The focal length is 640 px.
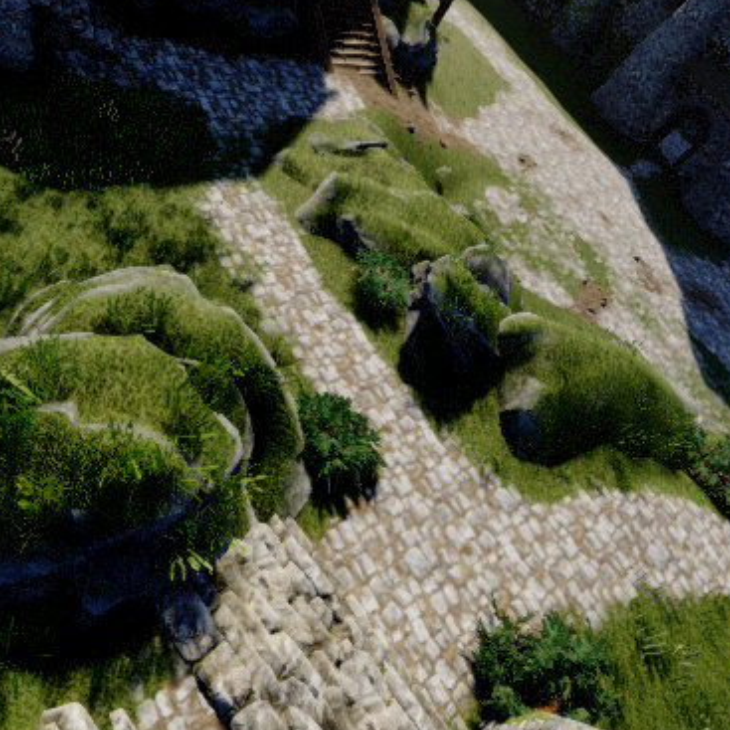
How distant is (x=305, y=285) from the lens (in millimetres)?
15203

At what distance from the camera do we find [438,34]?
27843mm

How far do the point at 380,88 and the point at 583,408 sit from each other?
14363 millimetres

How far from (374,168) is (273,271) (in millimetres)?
5980

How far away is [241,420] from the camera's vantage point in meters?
10.3

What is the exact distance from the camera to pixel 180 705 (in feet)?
25.9

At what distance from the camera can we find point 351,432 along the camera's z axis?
12481mm

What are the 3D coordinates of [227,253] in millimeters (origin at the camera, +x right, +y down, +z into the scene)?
(-3195, -2688, 14728)

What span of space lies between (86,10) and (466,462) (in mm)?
15064

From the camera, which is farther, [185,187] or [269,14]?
[269,14]

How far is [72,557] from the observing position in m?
7.25

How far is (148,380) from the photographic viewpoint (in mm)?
8305

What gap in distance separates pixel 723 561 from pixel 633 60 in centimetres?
3018

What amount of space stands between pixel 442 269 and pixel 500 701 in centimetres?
859

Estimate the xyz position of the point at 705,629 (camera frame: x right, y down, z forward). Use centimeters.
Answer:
(717, 538, 1433)

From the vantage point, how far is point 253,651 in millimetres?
8700

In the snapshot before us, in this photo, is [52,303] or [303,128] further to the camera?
[303,128]

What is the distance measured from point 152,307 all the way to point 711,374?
77.8ft

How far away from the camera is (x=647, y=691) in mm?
13089

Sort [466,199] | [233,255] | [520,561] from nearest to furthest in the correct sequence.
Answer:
1. [520,561]
2. [233,255]
3. [466,199]

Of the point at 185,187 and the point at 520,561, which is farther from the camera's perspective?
the point at 185,187

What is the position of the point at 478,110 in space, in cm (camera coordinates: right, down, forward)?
(556, -1248, 2929)

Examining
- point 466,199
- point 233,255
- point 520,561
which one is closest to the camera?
point 520,561
